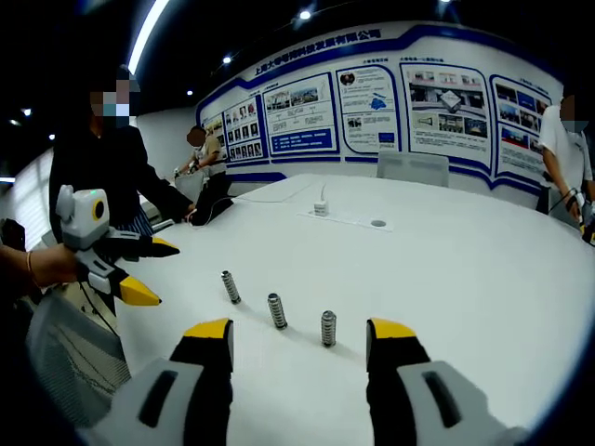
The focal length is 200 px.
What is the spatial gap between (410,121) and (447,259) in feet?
6.272

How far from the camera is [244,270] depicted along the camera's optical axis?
366 millimetres

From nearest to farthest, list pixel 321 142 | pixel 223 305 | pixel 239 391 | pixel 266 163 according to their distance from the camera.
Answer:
1. pixel 239 391
2. pixel 223 305
3. pixel 321 142
4. pixel 266 163

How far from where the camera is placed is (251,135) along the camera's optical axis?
2.991 meters

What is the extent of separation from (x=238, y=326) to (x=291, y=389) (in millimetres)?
121

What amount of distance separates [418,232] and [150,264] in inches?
27.74

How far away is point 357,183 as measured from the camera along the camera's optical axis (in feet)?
3.007

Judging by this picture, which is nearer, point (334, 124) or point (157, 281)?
point (157, 281)

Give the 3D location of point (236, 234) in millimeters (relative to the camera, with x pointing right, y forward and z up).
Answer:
(-178, 522, -14)

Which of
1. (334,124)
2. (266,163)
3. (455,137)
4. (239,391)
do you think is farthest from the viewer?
(266,163)

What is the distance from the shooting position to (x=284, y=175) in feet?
9.787

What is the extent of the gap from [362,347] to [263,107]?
3.213 metres

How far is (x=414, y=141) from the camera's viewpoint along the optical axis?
1642mm

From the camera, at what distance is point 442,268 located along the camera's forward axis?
286 mm

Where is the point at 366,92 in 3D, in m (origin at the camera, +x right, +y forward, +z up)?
(0.722, 1.673, 1.511)

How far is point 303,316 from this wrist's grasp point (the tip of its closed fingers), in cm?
13.9

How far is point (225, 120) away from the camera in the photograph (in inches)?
125.83

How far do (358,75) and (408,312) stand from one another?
2.358 meters

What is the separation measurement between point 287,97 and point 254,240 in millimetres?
2589

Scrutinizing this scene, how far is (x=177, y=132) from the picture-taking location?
139.17 inches

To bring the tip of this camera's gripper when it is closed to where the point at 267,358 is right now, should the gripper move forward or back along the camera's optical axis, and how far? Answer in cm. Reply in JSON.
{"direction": "forward", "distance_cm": 6.8}

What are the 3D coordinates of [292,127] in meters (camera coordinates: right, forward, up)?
(-0.121, 2.473, 1.427)

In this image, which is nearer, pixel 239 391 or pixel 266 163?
pixel 239 391

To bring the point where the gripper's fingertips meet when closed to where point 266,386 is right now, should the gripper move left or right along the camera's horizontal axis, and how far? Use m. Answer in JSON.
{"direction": "left", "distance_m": 0.041}

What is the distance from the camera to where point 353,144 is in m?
2.091

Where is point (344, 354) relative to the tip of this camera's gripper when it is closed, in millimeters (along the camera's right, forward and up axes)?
(46, 63, -82)

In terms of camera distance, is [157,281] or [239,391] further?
[157,281]
